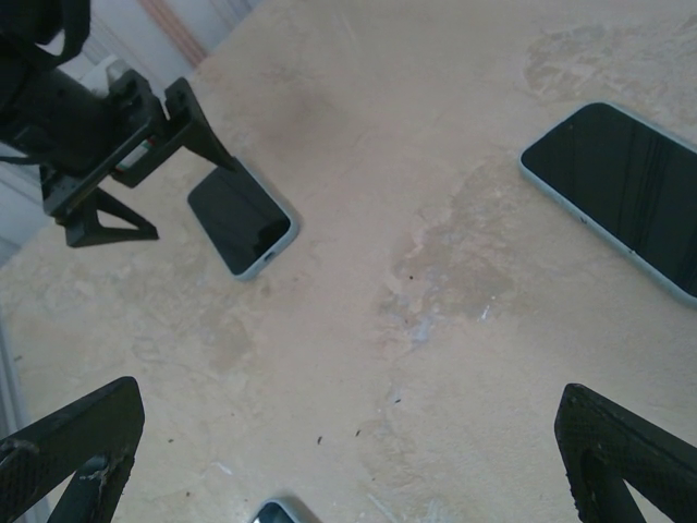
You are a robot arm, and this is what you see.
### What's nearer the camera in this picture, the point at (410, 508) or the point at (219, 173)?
The point at (410, 508), by the look of it.

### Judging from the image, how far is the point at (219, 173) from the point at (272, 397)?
~26 centimetres

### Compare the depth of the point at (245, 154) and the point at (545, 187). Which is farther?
The point at (245, 154) is deeper.

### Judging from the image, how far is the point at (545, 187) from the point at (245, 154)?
31 centimetres

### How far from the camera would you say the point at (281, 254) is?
It's 37 centimetres away.

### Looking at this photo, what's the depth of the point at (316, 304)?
33 centimetres or so.

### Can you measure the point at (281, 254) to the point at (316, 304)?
I get 7 centimetres.

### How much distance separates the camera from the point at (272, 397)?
Its depth is about 31 centimetres.

